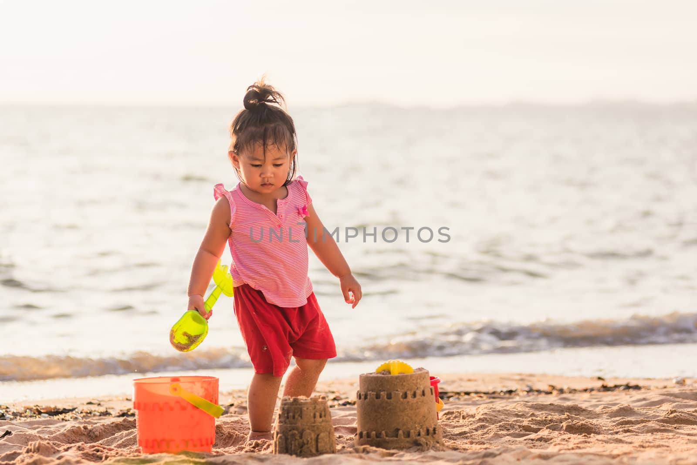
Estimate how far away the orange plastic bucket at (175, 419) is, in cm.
554.7
